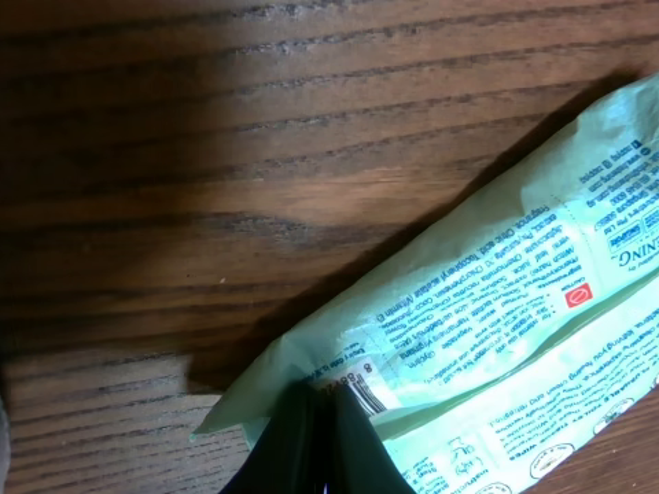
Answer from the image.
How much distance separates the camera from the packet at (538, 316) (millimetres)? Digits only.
93
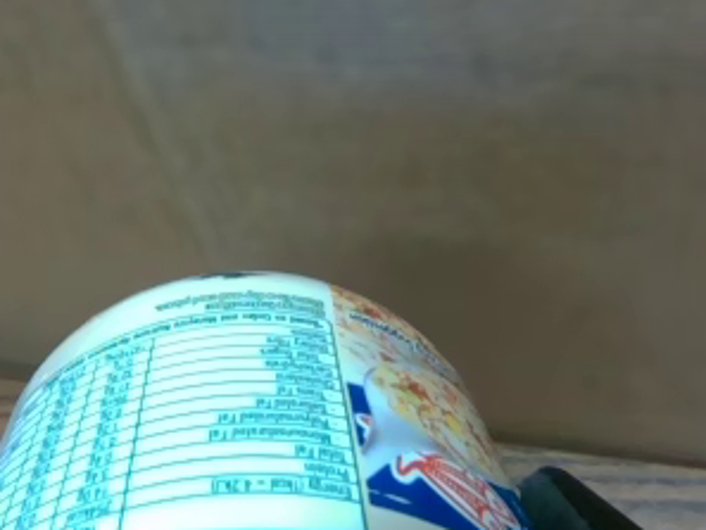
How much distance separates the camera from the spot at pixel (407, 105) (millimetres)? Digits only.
152
